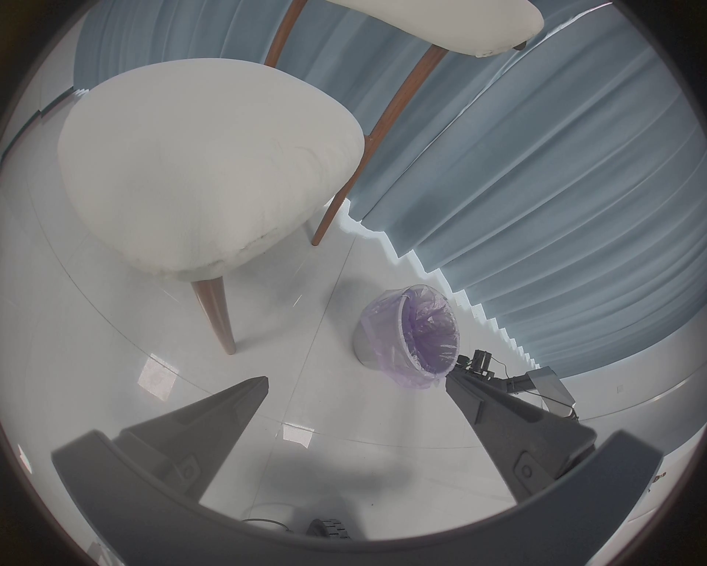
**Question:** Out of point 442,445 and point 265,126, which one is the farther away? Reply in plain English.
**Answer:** Point 442,445 is deeper.

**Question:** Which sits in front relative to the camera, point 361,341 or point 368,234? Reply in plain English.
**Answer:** Point 361,341 is in front.

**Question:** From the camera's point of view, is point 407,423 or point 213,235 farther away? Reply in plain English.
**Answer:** It would be point 407,423.

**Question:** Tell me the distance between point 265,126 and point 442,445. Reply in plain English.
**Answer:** Close to 997 millimeters.

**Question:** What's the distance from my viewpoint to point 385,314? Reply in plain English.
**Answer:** Roughly 409 millimeters from the viewpoint.

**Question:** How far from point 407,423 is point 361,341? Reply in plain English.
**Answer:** Roughly 354 millimeters in a straight line.

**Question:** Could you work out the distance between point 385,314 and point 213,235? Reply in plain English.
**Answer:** Close to 367 millimeters.

